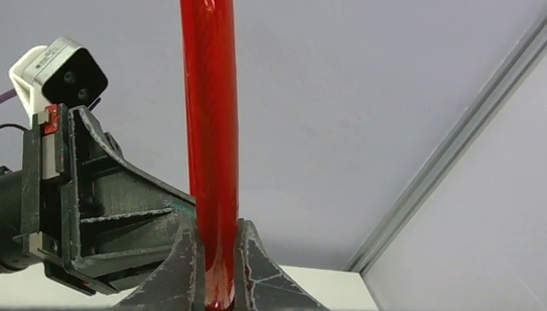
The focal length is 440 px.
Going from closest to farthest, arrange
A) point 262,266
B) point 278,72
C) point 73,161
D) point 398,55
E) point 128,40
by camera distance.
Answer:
point 262,266 → point 73,161 → point 128,40 → point 278,72 → point 398,55

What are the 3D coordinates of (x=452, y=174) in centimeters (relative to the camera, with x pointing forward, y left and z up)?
(80.1, -31.3, -3.4)

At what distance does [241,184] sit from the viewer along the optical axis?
0.723 metres

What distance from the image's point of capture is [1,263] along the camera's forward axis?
0.228 metres

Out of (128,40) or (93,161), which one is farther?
(128,40)

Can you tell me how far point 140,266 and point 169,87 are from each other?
39.3 cm

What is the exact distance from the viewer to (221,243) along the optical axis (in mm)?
119

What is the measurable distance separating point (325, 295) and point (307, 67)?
42.5cm

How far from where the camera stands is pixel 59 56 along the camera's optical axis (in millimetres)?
268

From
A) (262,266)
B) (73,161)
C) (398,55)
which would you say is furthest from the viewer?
(398,55)

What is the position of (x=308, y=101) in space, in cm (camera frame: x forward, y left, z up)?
(66.4, -5.0, 7.9)

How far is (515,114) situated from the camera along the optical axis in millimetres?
726

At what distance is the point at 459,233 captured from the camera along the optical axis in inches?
30.04

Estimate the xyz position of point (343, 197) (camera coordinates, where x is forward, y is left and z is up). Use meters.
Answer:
(0.812, -0.125, -0.078)

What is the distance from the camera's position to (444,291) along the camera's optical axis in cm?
76.3

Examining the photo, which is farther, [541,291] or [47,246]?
[541,291]

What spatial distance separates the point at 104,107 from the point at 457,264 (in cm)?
61.6

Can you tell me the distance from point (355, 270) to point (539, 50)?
0.511 meters

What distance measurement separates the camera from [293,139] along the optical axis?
700mm

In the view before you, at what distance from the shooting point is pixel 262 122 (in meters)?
0.663

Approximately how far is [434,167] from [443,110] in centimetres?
11.0

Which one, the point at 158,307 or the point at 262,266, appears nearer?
the point at 158,307

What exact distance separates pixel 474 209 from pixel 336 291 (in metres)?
0.283
